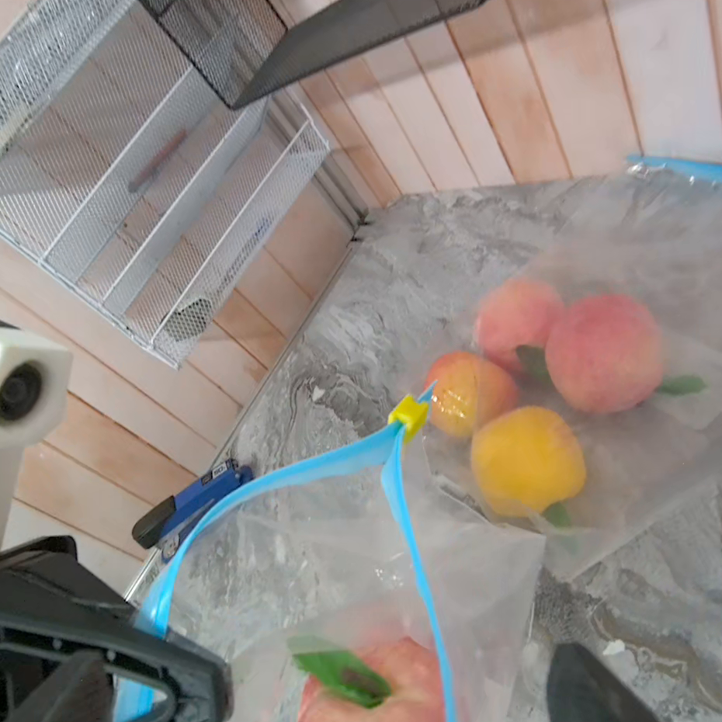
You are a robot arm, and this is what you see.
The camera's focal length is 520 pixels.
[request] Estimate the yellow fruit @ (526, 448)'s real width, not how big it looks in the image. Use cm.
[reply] 7.0cm
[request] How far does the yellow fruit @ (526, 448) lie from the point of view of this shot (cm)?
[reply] 34.6cm
